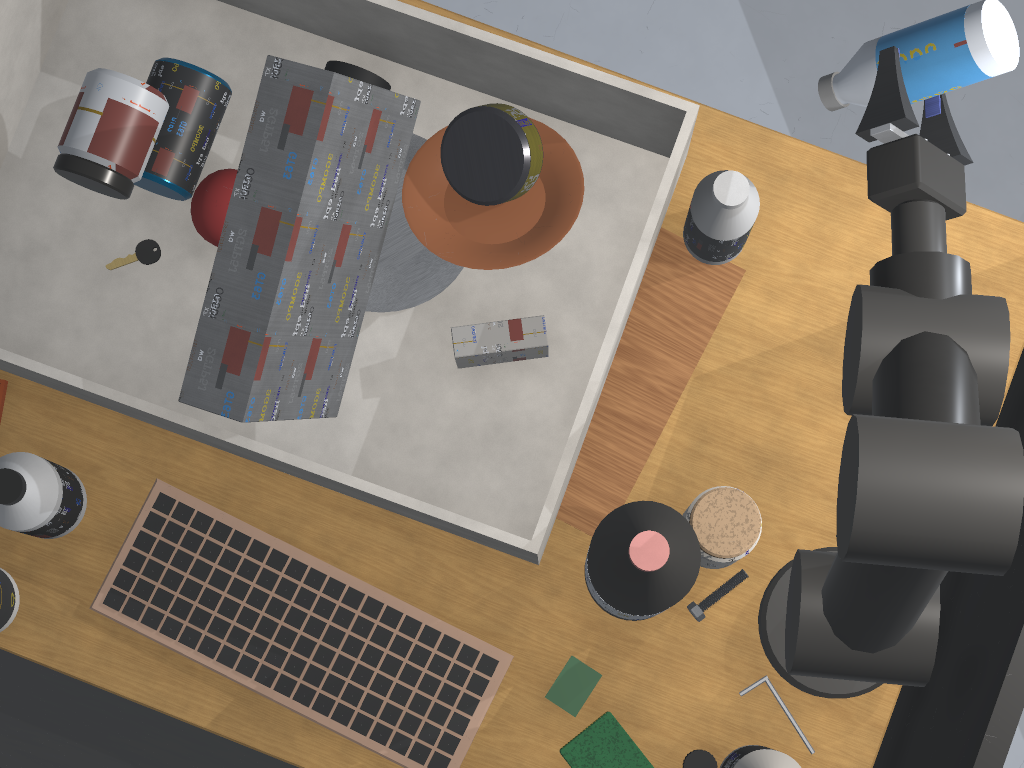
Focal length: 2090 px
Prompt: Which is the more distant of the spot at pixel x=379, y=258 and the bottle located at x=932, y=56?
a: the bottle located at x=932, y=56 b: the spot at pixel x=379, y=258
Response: b

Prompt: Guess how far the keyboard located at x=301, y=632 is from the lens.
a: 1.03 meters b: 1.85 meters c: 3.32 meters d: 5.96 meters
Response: b

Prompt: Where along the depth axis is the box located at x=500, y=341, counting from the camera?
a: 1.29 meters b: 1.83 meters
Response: b

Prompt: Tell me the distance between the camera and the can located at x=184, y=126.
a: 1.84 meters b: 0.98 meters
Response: a

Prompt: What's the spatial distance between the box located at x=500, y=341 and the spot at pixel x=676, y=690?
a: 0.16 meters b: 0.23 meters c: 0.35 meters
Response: c

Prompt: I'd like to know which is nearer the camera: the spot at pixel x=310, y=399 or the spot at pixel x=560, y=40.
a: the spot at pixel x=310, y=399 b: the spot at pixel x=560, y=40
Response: a

